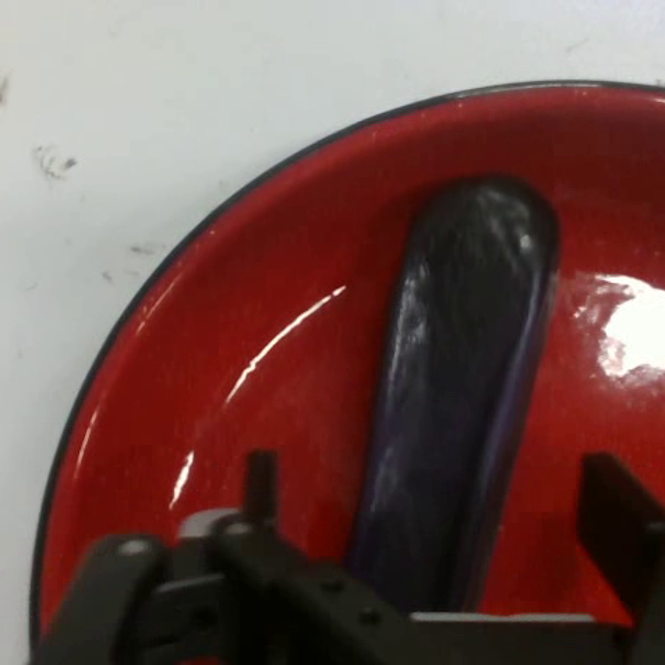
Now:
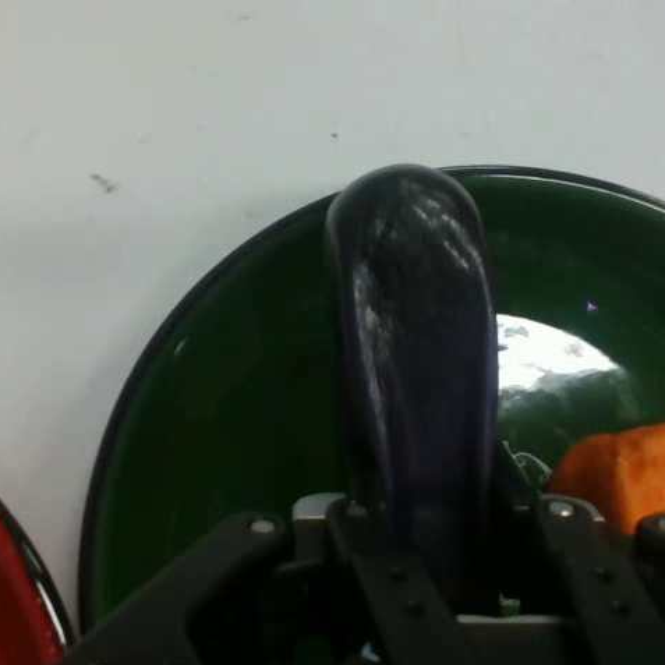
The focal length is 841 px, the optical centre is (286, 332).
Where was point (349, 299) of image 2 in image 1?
moved
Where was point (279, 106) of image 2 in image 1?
out of view
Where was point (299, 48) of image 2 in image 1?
out of view
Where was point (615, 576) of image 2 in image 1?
on the gripper
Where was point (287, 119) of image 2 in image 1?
out of view
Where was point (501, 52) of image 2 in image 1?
out of view
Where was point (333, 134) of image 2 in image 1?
out of view
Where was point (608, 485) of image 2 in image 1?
out of view
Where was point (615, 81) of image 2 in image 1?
out of view
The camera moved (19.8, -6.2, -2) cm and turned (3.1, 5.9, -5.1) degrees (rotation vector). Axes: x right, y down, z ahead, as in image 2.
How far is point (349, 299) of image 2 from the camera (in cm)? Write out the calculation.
Same point in image 1: it moved, so can't triangulate
Depth ≈ 15.7 cm
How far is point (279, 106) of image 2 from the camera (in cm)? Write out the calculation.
Same point in image 1: out of view, so can't triangulate
Depth ≈ 31.0 cm
